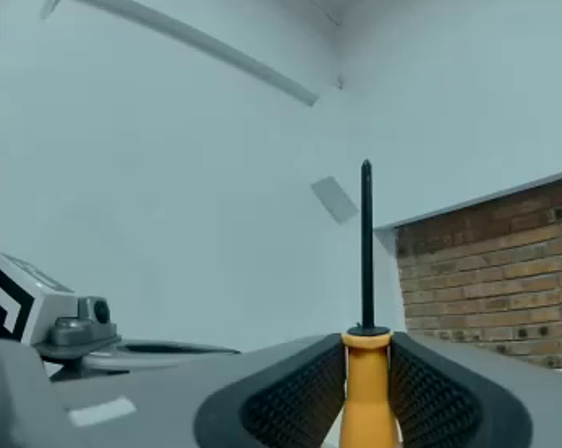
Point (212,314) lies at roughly 79.0 cm from the camera.
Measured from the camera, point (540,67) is 43.8 cm away.
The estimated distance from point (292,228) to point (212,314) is 43.8 cm.
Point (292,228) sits 101.6 cm from the camera.
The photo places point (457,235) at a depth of 81.5 cm.
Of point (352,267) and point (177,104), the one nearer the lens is point (177,104).
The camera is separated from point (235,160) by 96.8 cm.
